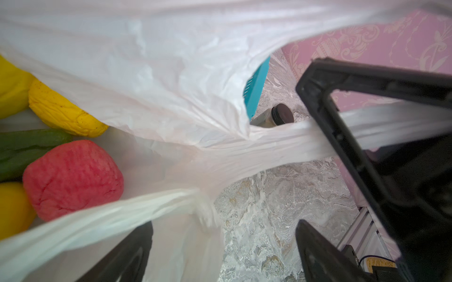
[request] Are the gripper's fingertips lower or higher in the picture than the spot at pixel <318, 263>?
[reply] higher
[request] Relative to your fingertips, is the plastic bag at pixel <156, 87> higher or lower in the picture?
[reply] higher
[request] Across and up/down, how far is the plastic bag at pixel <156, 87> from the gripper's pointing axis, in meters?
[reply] left 0.030m; up 0.075m
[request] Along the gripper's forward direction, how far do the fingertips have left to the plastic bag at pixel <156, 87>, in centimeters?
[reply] around 1.3cm
